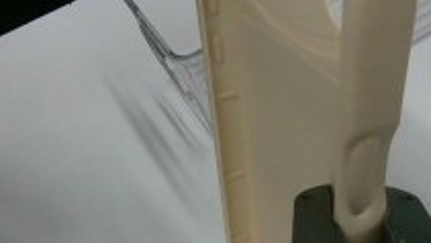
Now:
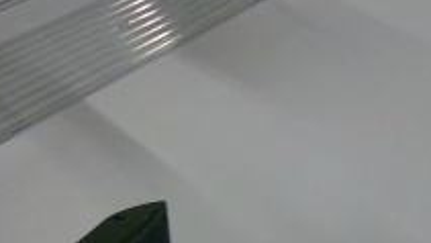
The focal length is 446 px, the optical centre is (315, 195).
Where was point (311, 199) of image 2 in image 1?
out of view
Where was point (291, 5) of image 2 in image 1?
out of view
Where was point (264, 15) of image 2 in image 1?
out of view
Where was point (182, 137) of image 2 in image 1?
out of view
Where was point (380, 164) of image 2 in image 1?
out of view
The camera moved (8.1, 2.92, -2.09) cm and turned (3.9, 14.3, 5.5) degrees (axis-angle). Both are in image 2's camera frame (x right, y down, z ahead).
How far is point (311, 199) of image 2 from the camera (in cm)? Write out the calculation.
Same point in image 1: out of view, so can't triangulate
Estimated depth ≈ 24.5 cm
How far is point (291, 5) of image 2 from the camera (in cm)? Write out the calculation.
Same point in image 1: out of view, so can't triangulate
Estimated depth ≈ 35.6 cm
